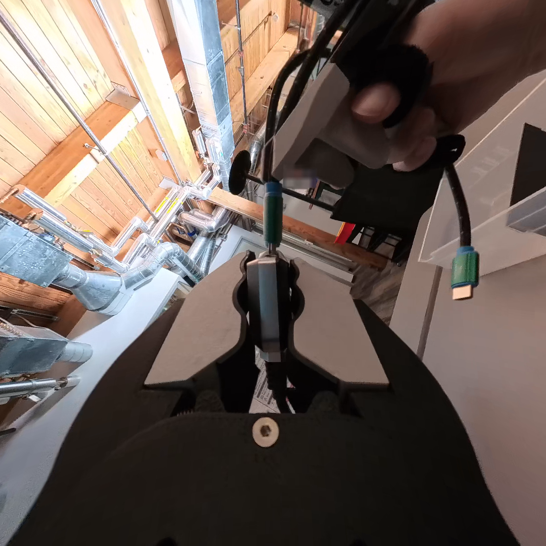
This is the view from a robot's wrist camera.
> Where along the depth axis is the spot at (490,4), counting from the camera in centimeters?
11.4
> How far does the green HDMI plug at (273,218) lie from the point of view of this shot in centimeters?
12.4
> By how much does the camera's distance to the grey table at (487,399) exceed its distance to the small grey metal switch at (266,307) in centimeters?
20.9
